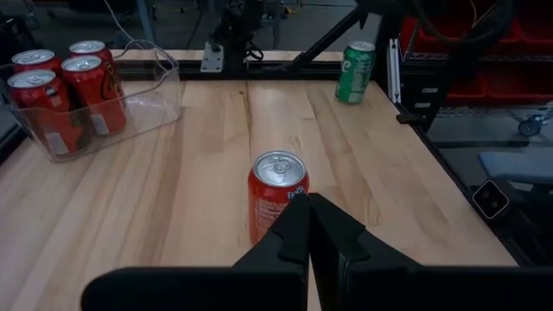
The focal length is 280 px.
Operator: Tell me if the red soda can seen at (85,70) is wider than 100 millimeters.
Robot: nope
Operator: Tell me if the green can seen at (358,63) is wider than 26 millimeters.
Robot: yep
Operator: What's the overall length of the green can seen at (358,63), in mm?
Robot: 129 millimeters
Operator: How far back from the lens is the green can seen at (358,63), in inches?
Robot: 22.5 inches
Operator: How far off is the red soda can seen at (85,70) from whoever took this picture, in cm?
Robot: 42.4 centimeters
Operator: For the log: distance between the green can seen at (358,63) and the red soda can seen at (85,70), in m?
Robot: 0.486 meters
